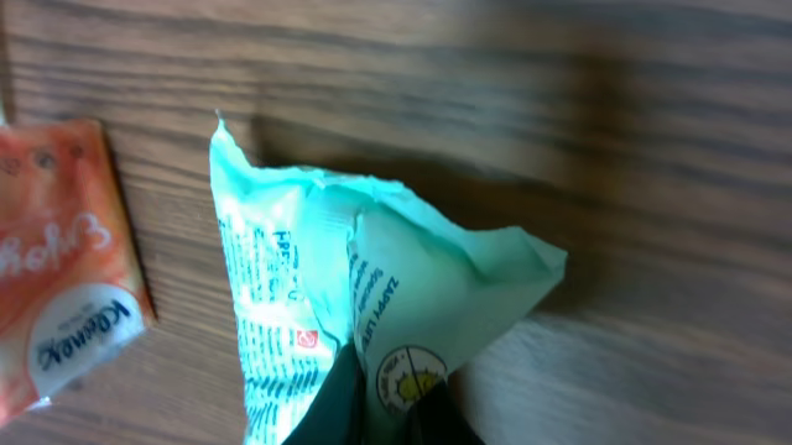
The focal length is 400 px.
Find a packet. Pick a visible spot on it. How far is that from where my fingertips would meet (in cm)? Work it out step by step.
Where the fingertips would meet: at (391, 368), depth: about 9.5 cm
Packet: at (76, 308), depth: about 12.1 cm
Ahead = object depth - fingertip depth = 12.1 - 9.5 = 2.6 cm
Right of the fingertips: about -9.6 cm
Down from the fingertips: about -0.8 cm
Distance = sqrt(ahead^2 + right^2 + down^2) = sqrt(2.6^2 + (-9.6)^2 + (-0.8)^2) = 10.0 cm
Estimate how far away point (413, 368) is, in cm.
7.2
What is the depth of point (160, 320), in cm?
14.7
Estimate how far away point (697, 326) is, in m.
0.086
